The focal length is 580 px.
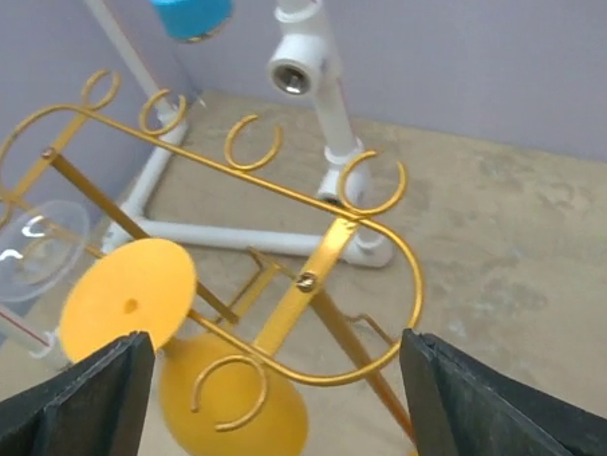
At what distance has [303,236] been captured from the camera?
2.215 feet

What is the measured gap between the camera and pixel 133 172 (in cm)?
89.6

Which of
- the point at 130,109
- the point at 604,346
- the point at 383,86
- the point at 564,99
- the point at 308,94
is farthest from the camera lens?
the point at 130,109

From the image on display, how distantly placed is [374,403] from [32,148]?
0.544 m

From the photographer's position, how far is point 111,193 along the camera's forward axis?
872mm

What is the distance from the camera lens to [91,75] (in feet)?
2.626

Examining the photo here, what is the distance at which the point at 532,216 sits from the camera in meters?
0.624

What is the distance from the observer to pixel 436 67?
65.5 cm

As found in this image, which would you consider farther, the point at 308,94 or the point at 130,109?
the point at 130,109

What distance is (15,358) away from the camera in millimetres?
741

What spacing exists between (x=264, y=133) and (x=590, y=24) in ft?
1.463

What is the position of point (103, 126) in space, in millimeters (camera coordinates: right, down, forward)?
(-290, -147, 833)

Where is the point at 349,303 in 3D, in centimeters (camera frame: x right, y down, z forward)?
(4.9, 8.2, 63.4)

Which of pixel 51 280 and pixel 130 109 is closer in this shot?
pixel 51 280

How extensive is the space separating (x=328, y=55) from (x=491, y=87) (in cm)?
29.6

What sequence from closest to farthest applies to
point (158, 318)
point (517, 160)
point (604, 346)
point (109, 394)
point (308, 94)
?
point (109, 394) < point (158, 318) < point (308, 94) < point (604, 346) < point (517, 160)

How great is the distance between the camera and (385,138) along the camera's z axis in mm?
757

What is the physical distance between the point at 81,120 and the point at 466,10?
38.9 cm

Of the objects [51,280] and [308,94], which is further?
[308,94]

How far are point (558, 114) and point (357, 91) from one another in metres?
0.249

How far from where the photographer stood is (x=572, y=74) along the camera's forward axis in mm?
572

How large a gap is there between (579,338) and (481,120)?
273 mm

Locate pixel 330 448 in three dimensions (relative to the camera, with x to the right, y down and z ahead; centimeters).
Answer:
(2.5, 20.7, 55.1)
